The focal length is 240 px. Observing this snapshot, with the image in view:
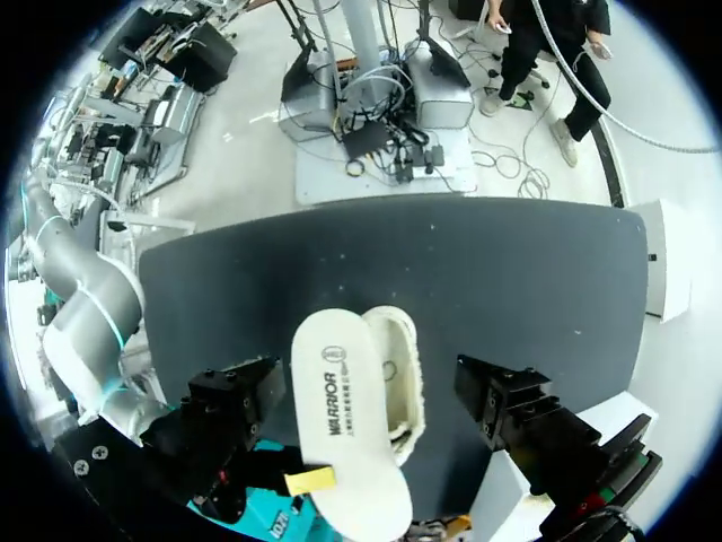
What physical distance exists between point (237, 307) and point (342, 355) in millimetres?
271

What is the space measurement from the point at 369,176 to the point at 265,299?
2.556 feet

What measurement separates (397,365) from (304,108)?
36.66 inches

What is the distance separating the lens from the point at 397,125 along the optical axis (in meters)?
0.890

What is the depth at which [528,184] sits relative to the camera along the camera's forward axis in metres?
0.930

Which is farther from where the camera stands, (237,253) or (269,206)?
(269,206)

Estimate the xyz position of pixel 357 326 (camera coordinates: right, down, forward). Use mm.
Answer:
(-7, 34, 161)

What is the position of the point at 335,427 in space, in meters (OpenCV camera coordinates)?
(-0.023, 0.110, 0.150)

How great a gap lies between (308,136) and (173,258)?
2.649ft

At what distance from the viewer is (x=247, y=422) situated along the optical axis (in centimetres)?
6.5

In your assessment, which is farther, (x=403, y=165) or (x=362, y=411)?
(x=403, y=165)

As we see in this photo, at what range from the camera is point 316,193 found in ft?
3.241

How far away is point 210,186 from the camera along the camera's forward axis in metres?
1.150

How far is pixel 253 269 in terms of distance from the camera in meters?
0.338

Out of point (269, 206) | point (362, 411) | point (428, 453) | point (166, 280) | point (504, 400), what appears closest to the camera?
point (504, 400)

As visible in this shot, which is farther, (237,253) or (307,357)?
(237,253)

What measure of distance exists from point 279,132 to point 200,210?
0.676 m

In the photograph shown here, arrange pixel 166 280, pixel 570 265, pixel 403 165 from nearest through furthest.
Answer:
pixel 570 265 → pixel 166 280 → pixel 403 165

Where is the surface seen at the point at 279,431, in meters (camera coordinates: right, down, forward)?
(-0.163, 0.285, 0.353)

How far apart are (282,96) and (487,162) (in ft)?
3.159

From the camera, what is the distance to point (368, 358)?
15.7 centimetres

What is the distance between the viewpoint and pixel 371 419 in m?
0.150

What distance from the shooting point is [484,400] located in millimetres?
73
